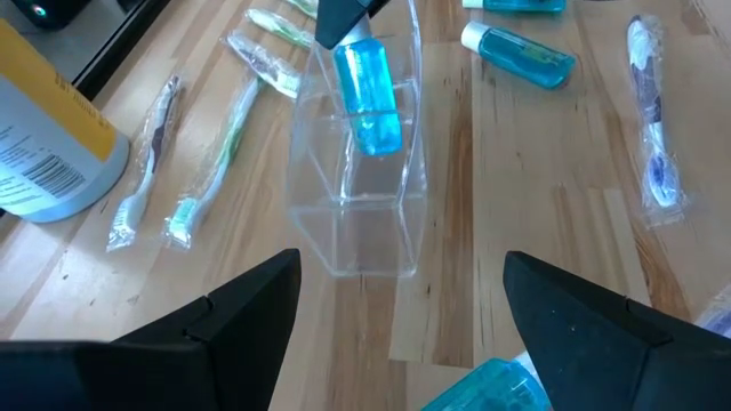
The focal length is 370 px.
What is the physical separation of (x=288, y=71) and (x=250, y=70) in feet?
0.248

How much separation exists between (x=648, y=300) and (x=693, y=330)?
0.514ft

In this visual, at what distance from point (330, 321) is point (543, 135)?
19.4 cm

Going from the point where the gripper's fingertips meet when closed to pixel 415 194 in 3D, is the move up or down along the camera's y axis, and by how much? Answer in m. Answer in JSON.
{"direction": "up", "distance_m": 0.029}

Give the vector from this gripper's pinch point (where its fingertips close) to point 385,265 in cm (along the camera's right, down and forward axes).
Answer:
(0.1, 1.6, 12.2)

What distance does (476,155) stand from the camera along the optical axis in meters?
0.264

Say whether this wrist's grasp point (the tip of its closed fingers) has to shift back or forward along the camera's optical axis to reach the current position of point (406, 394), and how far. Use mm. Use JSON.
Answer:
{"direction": "forward", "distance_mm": 78}

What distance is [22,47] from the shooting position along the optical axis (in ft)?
0.865

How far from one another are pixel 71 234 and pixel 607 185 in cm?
40.7

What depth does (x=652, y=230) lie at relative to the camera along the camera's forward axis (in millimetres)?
209

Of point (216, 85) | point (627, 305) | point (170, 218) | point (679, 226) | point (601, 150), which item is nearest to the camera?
point (627, 305)

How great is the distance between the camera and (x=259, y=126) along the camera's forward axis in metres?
0.333

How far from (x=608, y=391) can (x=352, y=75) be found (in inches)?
7.96

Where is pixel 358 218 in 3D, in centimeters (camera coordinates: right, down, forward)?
(-0.7, 0.7, 25.6)

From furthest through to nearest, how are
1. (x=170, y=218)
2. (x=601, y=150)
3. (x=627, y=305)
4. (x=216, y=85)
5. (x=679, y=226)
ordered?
(x=216, y=85)
(x=170, y=218)
(x=601, y=150)
(x=679, y=226)
(x=627, y=305)

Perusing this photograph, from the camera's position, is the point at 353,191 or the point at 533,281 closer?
the point at 533,281

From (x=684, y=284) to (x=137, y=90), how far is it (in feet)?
1.648

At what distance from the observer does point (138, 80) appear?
41.8cm

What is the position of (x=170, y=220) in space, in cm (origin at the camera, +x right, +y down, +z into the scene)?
(-15.0, 0.9, 28.0)

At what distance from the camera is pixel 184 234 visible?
27.0cm

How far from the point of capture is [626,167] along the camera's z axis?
235 mm

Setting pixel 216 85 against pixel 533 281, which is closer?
pixel 533 281

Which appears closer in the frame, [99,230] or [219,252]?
[219,252]

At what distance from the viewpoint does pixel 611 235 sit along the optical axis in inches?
8.37

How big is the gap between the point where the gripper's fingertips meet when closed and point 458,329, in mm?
110

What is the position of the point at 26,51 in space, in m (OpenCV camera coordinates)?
(-0.247, -0.114, 0.266)

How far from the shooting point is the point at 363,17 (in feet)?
0.682
